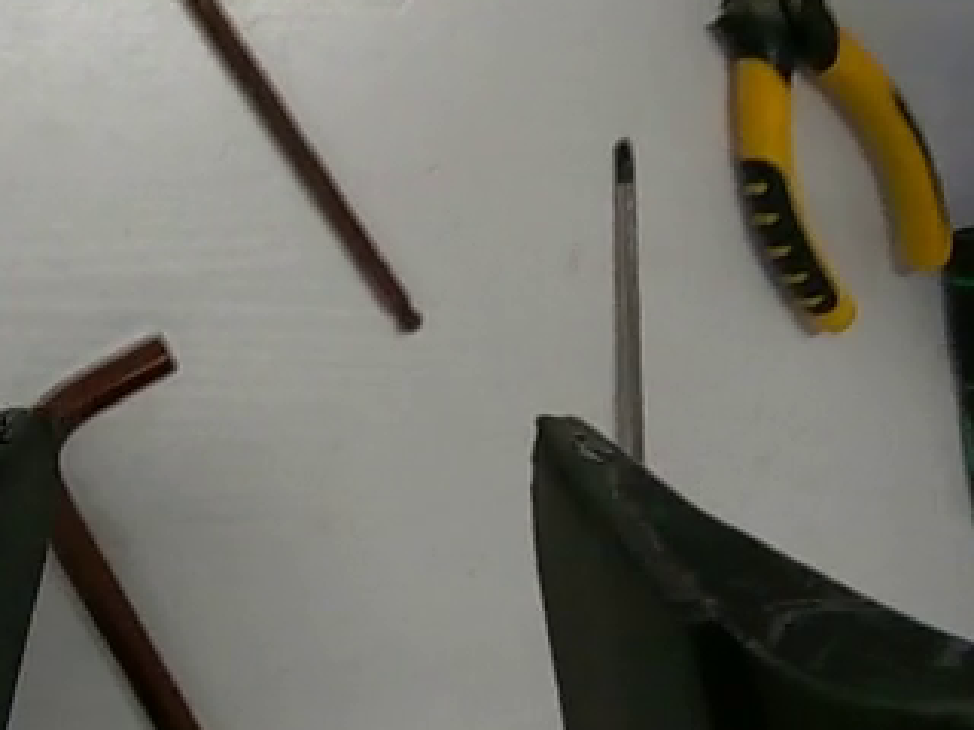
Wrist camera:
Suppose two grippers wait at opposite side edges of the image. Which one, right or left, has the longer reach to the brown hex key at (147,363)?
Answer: right
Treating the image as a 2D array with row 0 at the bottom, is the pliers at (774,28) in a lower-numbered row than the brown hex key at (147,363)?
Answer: no
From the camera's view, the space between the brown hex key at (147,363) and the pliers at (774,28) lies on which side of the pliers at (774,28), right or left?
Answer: left
